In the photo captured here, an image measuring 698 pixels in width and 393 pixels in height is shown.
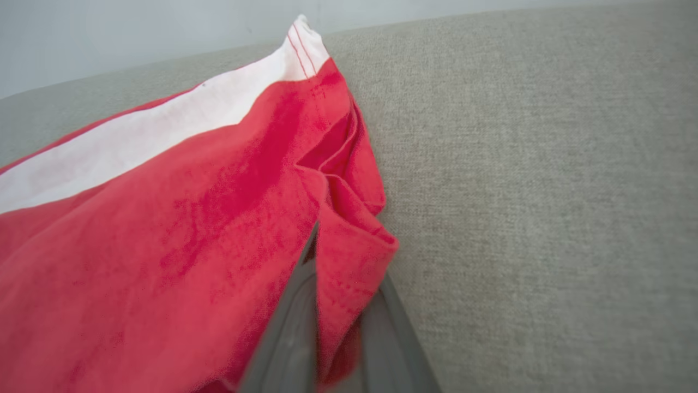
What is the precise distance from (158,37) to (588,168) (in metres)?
0.511

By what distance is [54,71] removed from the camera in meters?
0.452

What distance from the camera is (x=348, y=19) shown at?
0.332 m

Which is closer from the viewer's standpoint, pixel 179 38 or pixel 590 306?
pixel 590 306

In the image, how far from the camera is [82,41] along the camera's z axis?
1.294 ft

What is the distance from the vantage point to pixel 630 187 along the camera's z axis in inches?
4.37

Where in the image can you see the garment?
(191, 235)

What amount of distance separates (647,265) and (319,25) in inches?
14.86

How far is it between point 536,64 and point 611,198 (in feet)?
0.315

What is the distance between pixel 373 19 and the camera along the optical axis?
327 mm

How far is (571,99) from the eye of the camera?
0.142 meters

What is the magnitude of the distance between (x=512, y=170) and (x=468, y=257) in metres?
0.050

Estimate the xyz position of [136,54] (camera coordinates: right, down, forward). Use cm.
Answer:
(-33.0, -22.0, 40.7)

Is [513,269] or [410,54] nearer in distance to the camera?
[513,269]

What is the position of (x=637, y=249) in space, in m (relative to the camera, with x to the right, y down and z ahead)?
(0.111, 0.021, 0.098)

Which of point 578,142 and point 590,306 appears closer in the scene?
point 590,306

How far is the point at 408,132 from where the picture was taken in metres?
0.146

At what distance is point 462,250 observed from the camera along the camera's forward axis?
10.8 centimetres
